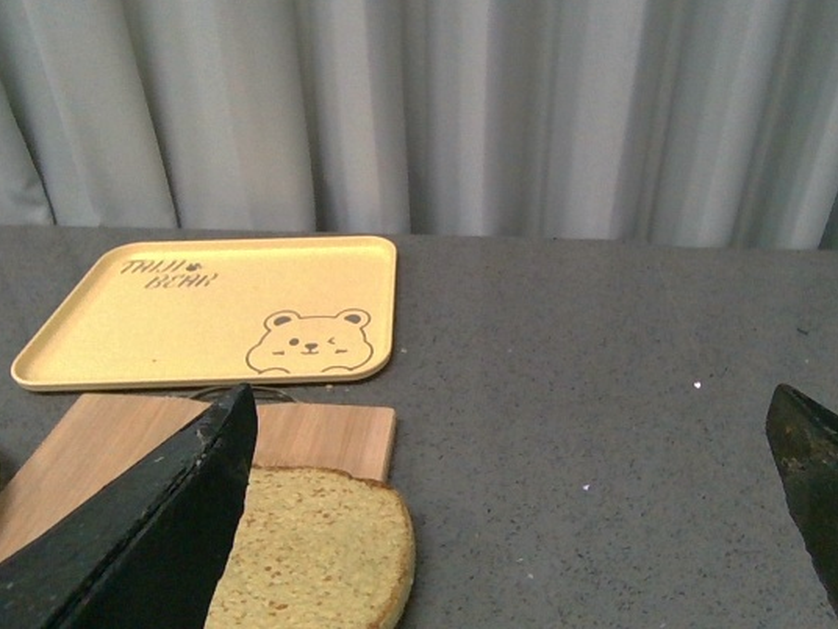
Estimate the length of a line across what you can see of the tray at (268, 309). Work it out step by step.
Physical span ≈ 31.7 cm
Opposite edges: (50, 318), (393, 308)
Apparent span = √((393 − 50)² + (318 − 308)²) = 343 px
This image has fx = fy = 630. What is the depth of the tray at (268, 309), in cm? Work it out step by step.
Distance = focal length × physical span ÷ apparent span = 630 × 31.7 ÷ 343 = 58.2 cm
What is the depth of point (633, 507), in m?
0.40
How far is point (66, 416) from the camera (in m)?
0.46
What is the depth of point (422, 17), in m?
0.65
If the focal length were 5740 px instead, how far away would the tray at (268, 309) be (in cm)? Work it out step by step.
Distance = focal length × physical span ÷ apparent span = 5740 × 31.7 ÷ 343 = 530.5 cm
